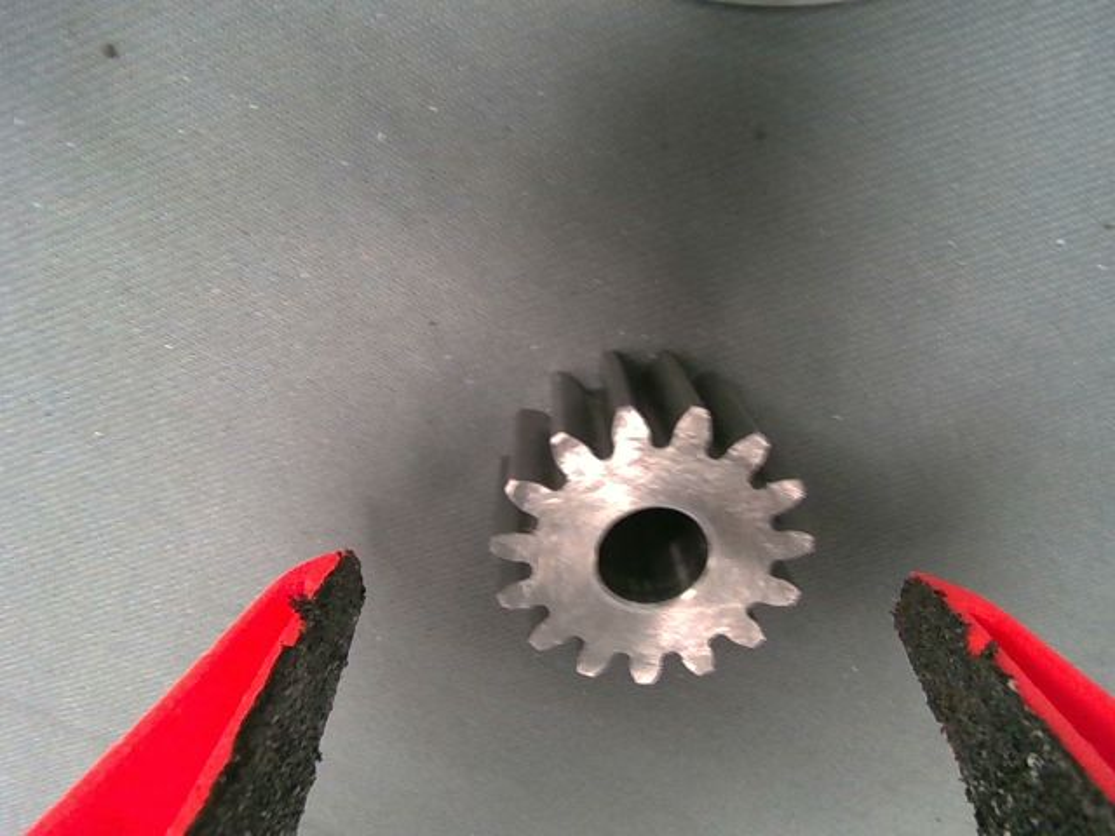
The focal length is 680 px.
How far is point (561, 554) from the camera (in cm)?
8.5
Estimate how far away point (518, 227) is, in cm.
9.4
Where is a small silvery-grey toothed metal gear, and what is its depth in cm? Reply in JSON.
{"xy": [621, 565], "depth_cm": 9.3}
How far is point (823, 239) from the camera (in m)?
0.096
